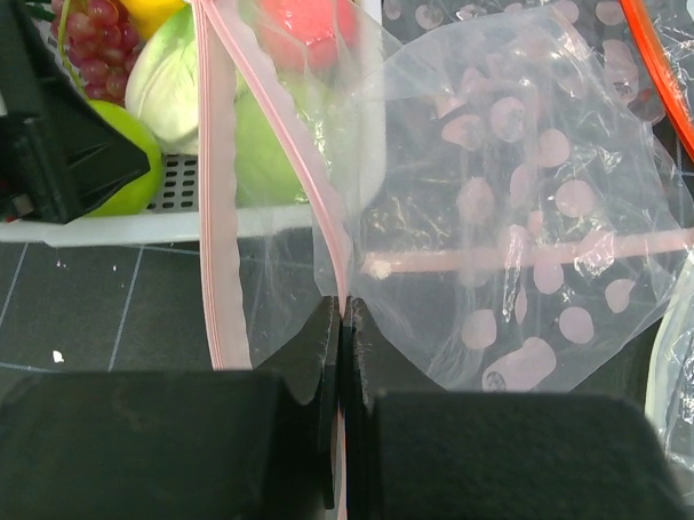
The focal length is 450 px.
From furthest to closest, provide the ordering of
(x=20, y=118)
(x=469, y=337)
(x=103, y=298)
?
(x=103, y=298)
(x=469, y=337)
(x=20, y=118)

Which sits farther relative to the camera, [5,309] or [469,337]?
[5,309]

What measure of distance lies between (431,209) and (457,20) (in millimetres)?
185

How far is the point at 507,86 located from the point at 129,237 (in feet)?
1.02

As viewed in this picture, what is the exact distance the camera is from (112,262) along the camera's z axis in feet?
1.21

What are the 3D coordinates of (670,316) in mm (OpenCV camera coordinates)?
(229, 40, 312)

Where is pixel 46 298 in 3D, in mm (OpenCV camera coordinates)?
(-246, 32, 364)

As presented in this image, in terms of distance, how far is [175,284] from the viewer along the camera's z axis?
0.36m

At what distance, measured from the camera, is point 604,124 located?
355 millimetres

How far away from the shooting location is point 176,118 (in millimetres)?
312

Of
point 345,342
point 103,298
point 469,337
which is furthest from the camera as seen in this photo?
point 103,298

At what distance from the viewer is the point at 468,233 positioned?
343 millimetres

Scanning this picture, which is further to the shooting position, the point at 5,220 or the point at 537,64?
the point at 537,64

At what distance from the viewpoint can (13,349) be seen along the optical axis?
356 millimetres

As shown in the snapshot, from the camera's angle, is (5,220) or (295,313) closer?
(5,220)

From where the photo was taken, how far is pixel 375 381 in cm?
7.9

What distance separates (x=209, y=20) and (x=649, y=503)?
5.28 inches

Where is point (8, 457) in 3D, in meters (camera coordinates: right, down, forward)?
(-0.023, 0.014, 0.031)

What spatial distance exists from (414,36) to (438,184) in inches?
5.75

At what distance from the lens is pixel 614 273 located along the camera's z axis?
32.8cm

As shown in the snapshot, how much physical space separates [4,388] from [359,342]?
37.6cm

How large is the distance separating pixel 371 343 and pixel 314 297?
0.810 ft

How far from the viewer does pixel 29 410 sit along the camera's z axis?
3.3 cm
